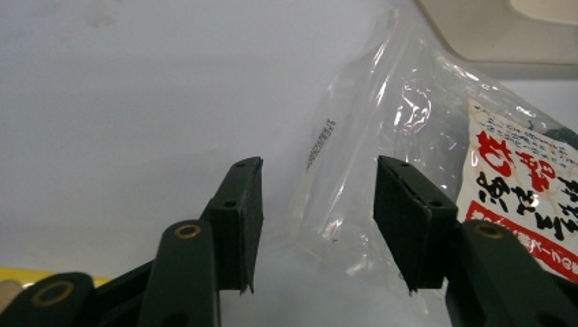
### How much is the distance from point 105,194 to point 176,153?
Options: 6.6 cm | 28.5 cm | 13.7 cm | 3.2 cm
3.2 cm

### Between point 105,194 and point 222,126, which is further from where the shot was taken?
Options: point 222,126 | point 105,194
point 222,126

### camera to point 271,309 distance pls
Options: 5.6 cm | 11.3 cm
11.3 cm

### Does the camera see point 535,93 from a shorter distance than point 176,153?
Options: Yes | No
No

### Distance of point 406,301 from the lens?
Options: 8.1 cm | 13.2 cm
13.2 cm

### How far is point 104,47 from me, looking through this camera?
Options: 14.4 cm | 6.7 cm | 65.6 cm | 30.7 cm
14.4 cm

